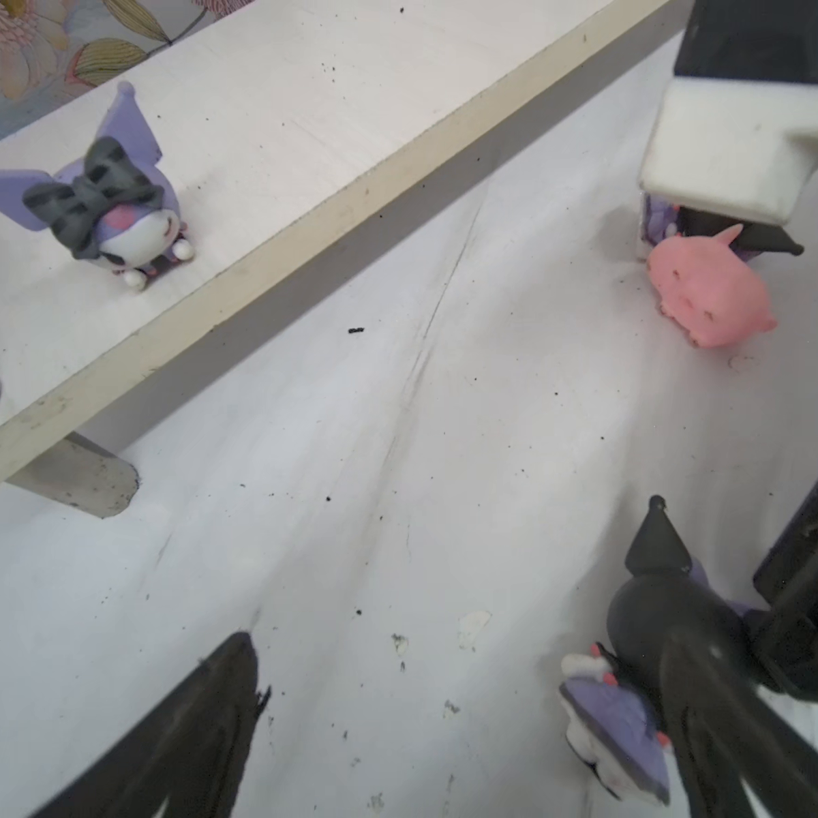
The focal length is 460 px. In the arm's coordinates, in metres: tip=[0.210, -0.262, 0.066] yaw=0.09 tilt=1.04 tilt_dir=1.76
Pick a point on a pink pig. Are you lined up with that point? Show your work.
Pink pig: pixel (709, 288)
Going straight down, the gripper lands at: (488, 678)
Offset right in the picture ≈ 0.090 m
Offset up in the picture ≈ 0.113 m
Picture right, in the arm's axes = (cos(yaw), sin(yaw)) = (cos(0.09), sin(0.09)) = (0.996, 0.090)
Picture up, in the arm's axes = (-sin(yaw), cos(yaw)) = (-0.090, 0.996)
Move = offset right × picture right + offset up × picture up = 0.090 × (0.996, 0.090) + 0.113 × (-0.090, 0.996) = (0.079, 0.121) m
New position = tip + move = (0.210, -0.262) + (0.079, 0.121) = (0.289, -0.141) m
Length of the move = √(0.079² + 0.121²) = 0.145 m
Lined up (within 0.02 m)? 0.145 ≥ 0.02, so no
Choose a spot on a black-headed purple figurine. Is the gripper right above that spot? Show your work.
Black-headed purple figurine: pixel (110, 208)
Going straight down, the gripper lands at: (488, 678)
Offset right in the picture ≈ -0.098 m
Offset up in the picture ≈ 0.110 m
Picture right, in the arm's axes = (cos(yaw), sin(yaw)) = (cos(0.09), sin(0.09)) = (0.996, 0.090)
Picture up, in the arm's axes = (-sin(yaw), cos(yaw)) = (-0.090, 0.996)
Move = offset right × picture right + offset up × picture up = -0.098 × (0.996, 0.090) + 0.110 × (-0.090, 0.996) = (-0.108, 0.101) m
New position = tip + move = (0.210, -0.262) + (-0.108, 0.101) = (0.102, -0.161) m
Length of the move = √((-0.108)² + 0.101²) = 0.148 m
Lined up (within 0.02 m)? 0.148 ≥ 0.02, so no
